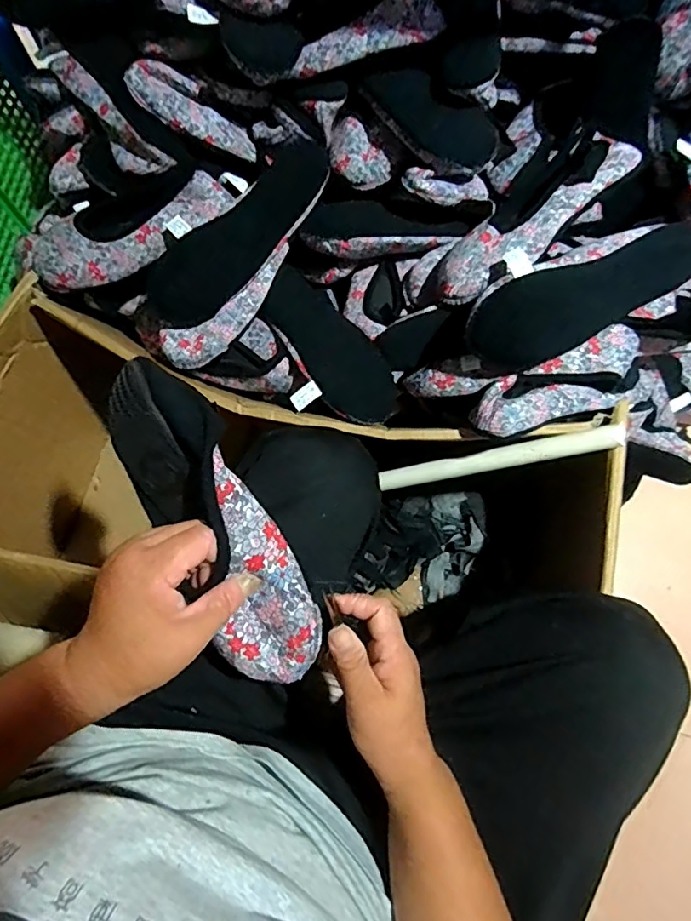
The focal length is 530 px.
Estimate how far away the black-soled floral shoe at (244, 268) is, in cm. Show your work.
Edges: (321, 147), (157, 352)
Actual size across the view ~ 31.2 cm
Apparent size = sqrt((321 - 157)**2 + (352 - 147)**2) = 263 px
Distance = focal length * actual size / apparent size = 530 * 31.2 / 263 = 62.9 cm
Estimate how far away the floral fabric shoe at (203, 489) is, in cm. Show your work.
Edges: (133, 358), (297, 680)
Actual size across the view ~ 24.8 cm
Apparent size = sqrt((297 - 133)**2 + (680 - 358)**2) = 361 px
Distance = focal length * actual size / apparent size = 530 * 24.8 / 361 = 36.4 cm
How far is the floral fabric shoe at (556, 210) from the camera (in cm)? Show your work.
Edges: (439, 299), (632, 145)
Actual size across the view ~ 27.3 cm
Apparent size = sqrt((632 - 439)**2 + (299 - 145)**2) = 247 px
Distance = focal length * actual size / apparent size = 530 * 27.3 / 247 = 58.6 cm
